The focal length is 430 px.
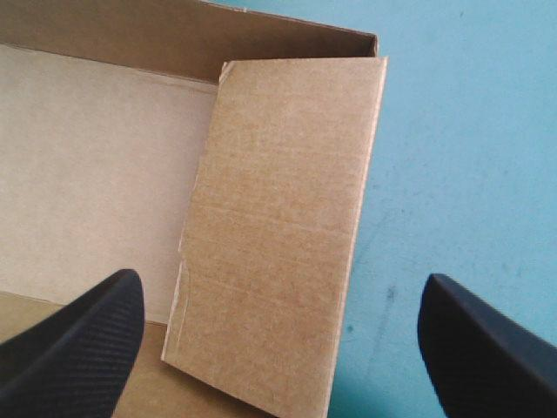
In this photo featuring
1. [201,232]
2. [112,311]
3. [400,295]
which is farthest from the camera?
[400,295]

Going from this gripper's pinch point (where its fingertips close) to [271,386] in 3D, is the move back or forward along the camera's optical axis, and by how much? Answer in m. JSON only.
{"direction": "forward", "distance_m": 0.070}

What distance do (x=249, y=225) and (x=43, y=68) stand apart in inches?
8.54

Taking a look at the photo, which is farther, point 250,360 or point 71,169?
point 71,169

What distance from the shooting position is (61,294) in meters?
0.303

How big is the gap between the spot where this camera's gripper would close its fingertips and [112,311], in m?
0.045

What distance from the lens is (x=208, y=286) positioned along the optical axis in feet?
0.725

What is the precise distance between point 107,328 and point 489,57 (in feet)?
1.064

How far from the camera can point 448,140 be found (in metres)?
0.315

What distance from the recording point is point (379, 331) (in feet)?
0.985

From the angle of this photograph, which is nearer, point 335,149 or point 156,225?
point 335,149

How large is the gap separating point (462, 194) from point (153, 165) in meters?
0.224

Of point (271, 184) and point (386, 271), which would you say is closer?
point (271, 184)

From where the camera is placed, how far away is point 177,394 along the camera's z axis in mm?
204

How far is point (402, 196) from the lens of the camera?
1.019 ft

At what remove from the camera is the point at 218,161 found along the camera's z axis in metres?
0.238

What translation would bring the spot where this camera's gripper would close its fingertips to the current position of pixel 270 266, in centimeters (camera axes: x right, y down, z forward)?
(-0.5, 0.5, 8.4)

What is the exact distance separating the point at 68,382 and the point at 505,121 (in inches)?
12.74

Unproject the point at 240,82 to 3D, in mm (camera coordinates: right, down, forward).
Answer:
(-21, -61, 245)

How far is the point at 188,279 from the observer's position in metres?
0.228

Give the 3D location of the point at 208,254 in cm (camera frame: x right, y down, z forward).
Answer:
(-3.6, 3.5, 22.6)

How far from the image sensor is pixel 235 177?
0.230 m

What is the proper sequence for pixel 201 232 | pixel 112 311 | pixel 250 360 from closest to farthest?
pixel 112 311, pixel 250 360, pixel 201 232

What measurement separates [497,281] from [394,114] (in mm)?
138

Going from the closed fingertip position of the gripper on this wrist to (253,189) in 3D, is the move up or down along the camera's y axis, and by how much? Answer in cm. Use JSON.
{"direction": "up", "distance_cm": 3.2}

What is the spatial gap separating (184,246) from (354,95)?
120mm

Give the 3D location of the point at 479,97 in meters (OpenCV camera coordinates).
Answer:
(0.149, -0.068, 0.319)
